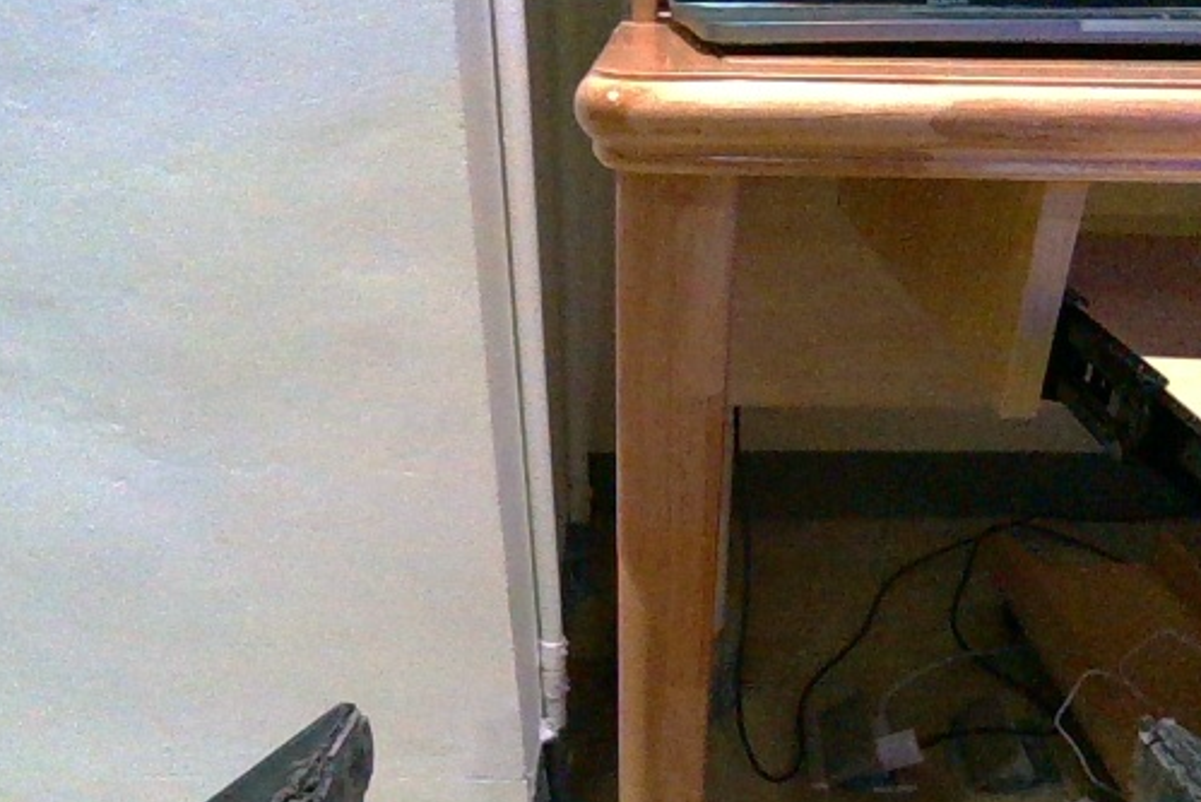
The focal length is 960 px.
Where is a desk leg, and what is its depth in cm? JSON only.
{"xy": [675, 217], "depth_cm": 29.5}
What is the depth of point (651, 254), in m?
0.304
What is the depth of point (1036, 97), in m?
0.263
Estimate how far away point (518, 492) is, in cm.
72.8
